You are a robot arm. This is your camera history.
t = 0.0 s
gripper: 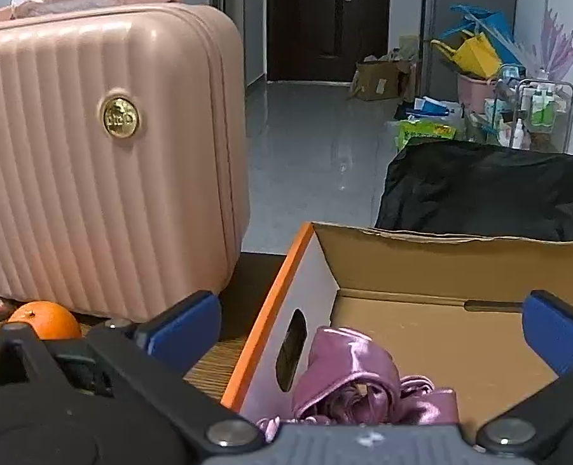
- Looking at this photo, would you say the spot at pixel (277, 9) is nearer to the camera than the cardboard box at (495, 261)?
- no
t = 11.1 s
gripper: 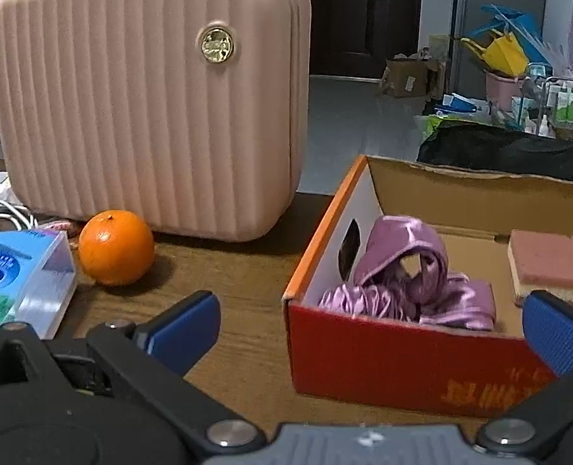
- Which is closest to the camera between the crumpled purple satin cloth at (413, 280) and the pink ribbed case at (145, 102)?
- the crumpled purple satin cloth
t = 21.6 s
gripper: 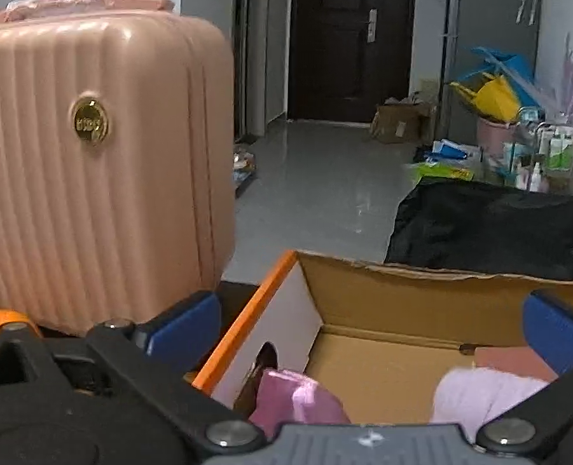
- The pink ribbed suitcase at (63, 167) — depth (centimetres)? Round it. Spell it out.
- twenty-seven centimetres
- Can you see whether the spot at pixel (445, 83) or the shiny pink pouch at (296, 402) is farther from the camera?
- the spot at pixel (445, 83)
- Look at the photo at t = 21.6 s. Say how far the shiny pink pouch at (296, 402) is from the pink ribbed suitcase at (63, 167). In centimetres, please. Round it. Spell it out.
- twenty centimetres
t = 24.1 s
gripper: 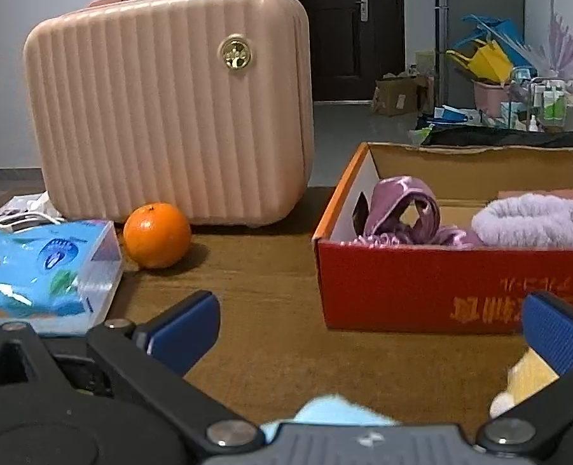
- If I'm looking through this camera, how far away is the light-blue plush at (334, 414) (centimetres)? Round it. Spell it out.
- twenty-one centimetres
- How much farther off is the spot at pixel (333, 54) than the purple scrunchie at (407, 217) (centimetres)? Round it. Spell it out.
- four hundred fifteen centimetres
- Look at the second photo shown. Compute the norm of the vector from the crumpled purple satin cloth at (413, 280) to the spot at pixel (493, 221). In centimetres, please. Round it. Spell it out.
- nineteen centimetres
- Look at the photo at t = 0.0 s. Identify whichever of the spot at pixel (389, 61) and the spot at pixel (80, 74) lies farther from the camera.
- the spot at pixel (389, 61)
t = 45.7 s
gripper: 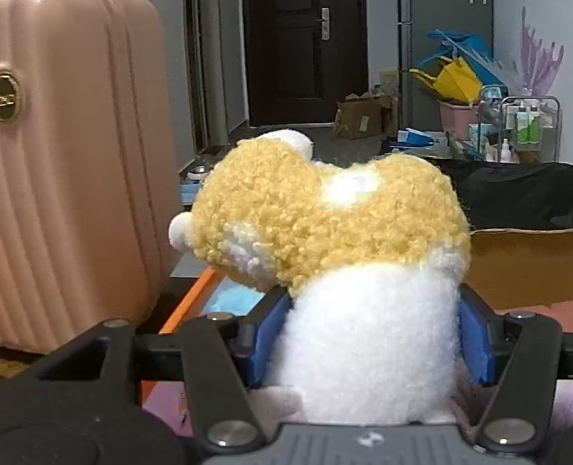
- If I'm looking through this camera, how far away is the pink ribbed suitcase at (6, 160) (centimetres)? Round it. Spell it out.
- twenty-three centimetres
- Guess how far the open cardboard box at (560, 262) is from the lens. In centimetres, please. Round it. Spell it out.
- twenty-seven centimetres
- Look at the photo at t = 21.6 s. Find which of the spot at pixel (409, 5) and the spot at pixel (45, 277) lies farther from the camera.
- the spot at pixel (409, 5)
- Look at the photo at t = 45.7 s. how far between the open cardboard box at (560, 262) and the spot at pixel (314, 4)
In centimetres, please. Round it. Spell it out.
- four hundred thirty-eight centimetres
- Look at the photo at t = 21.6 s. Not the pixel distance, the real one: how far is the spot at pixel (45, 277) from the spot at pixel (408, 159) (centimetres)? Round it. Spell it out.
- three hundred thirty-two centimetres
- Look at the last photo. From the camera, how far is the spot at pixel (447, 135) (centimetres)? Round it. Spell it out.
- two hundred forty-six centimetres
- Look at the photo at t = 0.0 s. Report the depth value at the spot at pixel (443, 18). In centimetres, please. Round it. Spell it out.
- two hundred forty-two centimetres
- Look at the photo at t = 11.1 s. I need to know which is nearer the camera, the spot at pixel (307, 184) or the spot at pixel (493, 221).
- the spot at pixel (493, 221)
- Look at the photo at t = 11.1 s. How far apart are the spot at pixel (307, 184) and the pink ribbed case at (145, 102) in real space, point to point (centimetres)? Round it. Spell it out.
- two hundred seven centimetres
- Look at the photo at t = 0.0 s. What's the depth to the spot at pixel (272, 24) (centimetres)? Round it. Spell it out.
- four hundred thirty centimetres
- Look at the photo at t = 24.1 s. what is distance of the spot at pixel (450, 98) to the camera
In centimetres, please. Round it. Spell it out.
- two hundred eighty centimetres
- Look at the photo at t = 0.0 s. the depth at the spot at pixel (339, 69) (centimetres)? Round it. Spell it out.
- four hundred forty-four centimetres
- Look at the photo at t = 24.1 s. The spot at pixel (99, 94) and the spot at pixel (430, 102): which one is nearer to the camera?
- the spot at pixel (99, 94)
